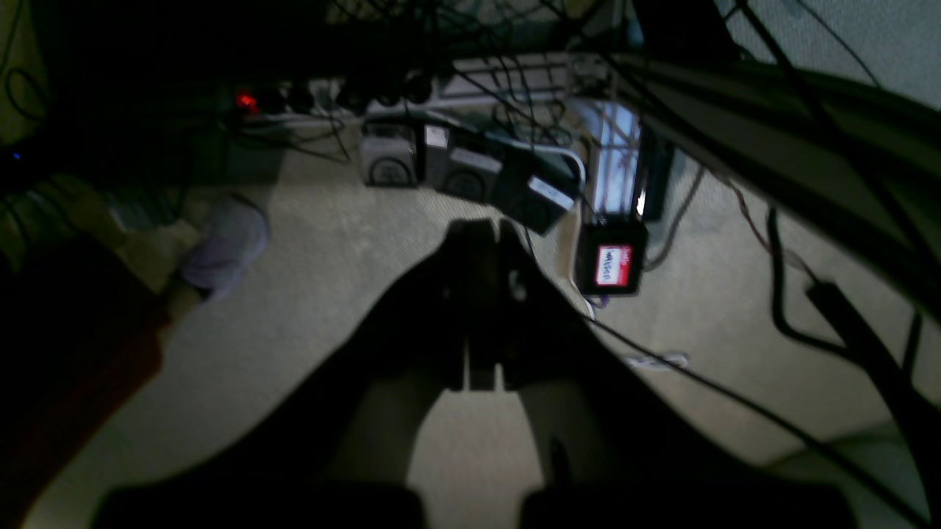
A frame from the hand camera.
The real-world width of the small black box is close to 95 mm.
